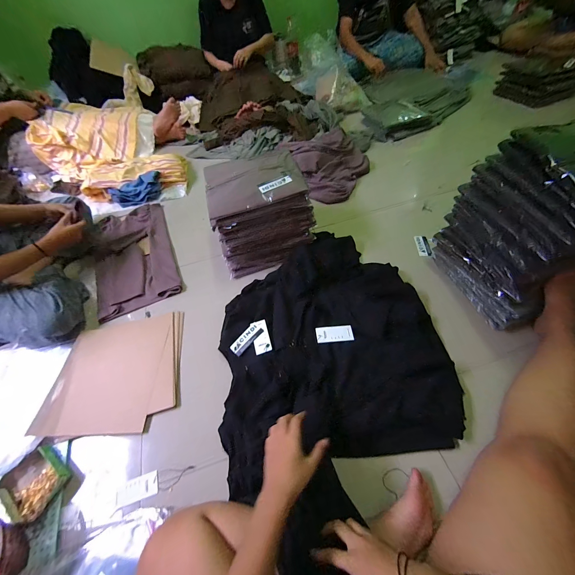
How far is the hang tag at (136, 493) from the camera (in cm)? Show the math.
Endpoints: (115, 499), (158, 481)
Real span ≈ 9.4 cm
Apparent span = √((158 - 115)² + (499 - 481)²) = 47 px
Focal length ≈ 260 px
Depth = focal length × real span / apparent span = 260 × 9.4 / 47 = 52.0 cm
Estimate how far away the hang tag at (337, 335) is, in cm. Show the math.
Endpoints: (315, 336), (353, 332)
Real span ≈ 9.4 cm
Apparent span = √((353 - 315)² + (336 - 332)²) = 38 px
Depth = focal length × real span / apparent span = 260 × 9.4 / 38 = 64.3 cm
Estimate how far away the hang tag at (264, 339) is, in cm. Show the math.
Endpoints: (256, 321), (264, 353)
Real span ≈ 8.2 cm
Apparent span = √((264 - 256)² + (353 - 321)²) = 33 px
Depth = focal length × real span / apparent span = 260 × 8.2 / 33 = 64.6 cm
